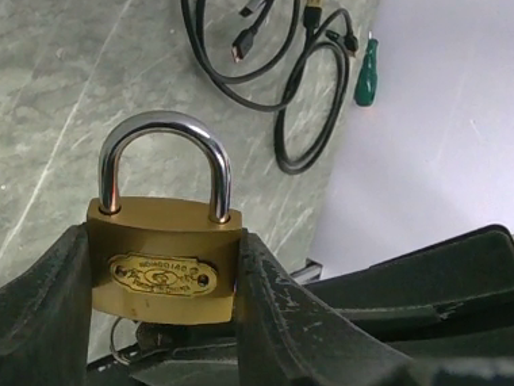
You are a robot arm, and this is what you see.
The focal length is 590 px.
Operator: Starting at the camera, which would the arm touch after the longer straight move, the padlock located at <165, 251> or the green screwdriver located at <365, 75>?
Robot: The green screwdriver
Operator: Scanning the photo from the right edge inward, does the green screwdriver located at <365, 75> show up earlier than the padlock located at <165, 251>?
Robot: Yes
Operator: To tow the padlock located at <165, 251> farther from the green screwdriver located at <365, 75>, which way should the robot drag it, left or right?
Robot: Left
